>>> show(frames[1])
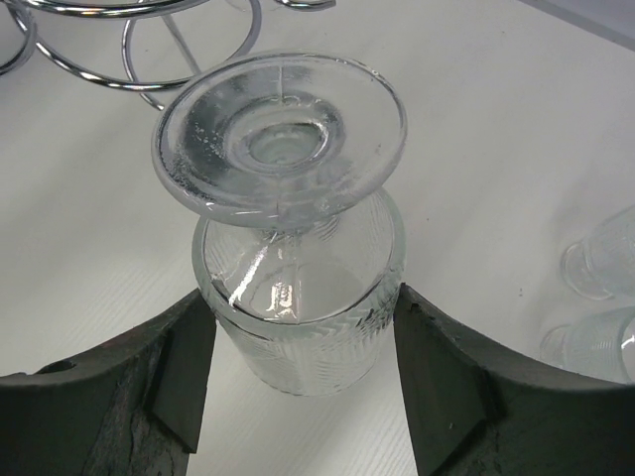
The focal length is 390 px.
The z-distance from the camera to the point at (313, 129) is 98 mm.
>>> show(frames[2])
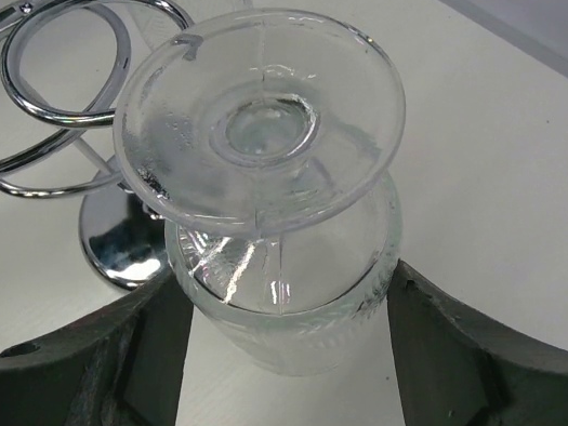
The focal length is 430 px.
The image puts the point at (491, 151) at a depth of 331 mm.
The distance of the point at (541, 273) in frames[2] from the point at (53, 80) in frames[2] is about 469 mm.
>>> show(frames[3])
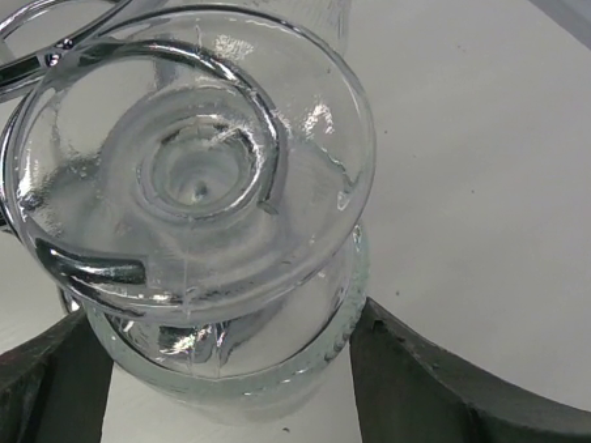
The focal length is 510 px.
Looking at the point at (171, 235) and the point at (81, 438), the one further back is the point at (81, 438).
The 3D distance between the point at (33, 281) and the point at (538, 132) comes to 345 mm.
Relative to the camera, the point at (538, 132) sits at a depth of 353 mm.
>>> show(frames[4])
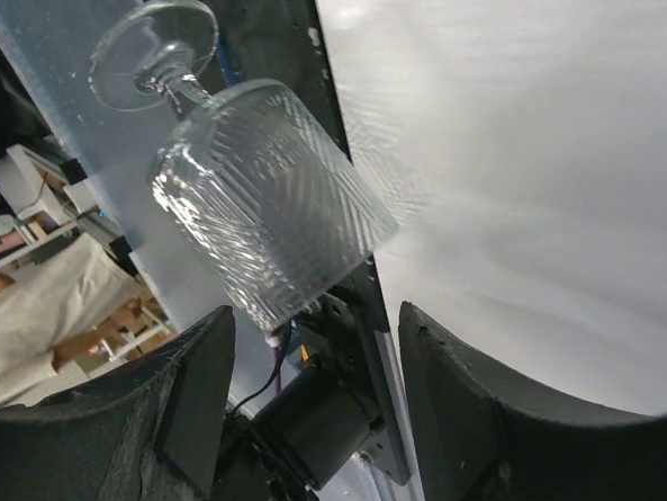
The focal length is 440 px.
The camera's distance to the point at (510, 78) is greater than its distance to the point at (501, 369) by 22 mm.
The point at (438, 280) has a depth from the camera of 182 mm.
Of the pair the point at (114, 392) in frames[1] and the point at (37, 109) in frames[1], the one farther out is the point at (37, 109) in frames[1].
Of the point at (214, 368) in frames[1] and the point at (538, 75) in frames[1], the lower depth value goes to the point at (214, 368) in frames[1].
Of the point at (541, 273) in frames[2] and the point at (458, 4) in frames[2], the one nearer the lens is the point at (541, 273) in frames[2].
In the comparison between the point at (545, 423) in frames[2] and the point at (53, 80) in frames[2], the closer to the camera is the point at (545, 423) in frames[2].
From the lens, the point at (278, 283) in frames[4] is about 151 mm away.
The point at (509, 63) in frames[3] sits 384 mm from the camera.
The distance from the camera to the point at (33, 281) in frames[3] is 317 mm.
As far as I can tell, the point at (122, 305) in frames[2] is 104 mm from the camera.
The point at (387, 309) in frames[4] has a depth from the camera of 225 mm.
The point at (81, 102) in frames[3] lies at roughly 85 mm from the camera.
